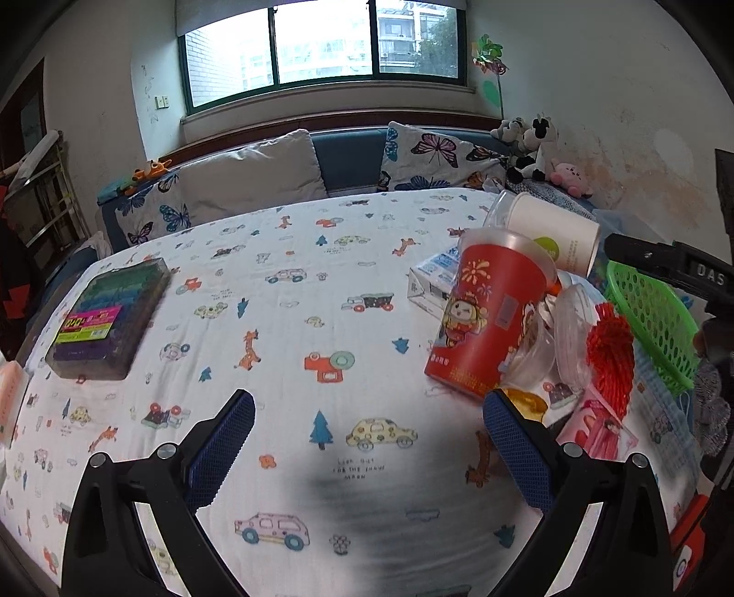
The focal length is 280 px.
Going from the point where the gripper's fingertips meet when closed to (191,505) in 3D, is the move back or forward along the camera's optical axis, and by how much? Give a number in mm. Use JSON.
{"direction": "back", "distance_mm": 78}

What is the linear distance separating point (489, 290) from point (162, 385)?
0.319 meters

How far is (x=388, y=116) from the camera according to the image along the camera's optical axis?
1267 millimetres

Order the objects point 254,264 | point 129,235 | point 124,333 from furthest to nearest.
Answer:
point 129,235 → point 254,264 → point 124,333

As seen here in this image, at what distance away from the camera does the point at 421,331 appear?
0.274m

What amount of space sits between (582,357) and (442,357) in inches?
6.06

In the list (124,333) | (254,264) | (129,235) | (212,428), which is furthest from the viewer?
(129,235)

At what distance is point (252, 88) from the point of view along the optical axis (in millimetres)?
1389

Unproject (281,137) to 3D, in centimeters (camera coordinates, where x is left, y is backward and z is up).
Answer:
(35.6, -98.5, 73.5)

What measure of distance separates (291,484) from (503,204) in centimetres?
30.1

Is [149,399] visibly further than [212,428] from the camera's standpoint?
Yes

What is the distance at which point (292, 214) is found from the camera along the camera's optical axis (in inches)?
19.54

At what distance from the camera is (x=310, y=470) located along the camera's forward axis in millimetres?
181

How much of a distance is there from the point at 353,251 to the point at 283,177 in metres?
0.827

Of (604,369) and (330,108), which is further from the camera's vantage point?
(330,108)

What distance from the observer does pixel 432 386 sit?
228mm

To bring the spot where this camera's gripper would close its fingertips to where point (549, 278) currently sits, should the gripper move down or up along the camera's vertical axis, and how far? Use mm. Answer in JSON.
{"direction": "up", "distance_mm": 61}

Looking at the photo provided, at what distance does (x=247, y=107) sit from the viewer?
1.365 meters

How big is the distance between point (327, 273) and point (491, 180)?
42.76 inches

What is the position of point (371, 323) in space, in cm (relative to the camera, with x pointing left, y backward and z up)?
(-0.5, -28.6, -1.1)

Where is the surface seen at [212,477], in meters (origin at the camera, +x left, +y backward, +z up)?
(0.048, -0.067, -0.051)

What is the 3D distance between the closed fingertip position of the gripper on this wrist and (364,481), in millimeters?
94

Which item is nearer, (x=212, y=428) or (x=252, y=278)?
(x=212, y=428)

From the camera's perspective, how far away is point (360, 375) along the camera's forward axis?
0.789 ft

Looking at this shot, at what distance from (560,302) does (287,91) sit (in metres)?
1.954

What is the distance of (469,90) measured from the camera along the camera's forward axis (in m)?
1.475

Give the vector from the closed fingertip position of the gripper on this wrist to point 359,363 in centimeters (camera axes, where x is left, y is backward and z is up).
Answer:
(0.6, -12.0, -1.1)
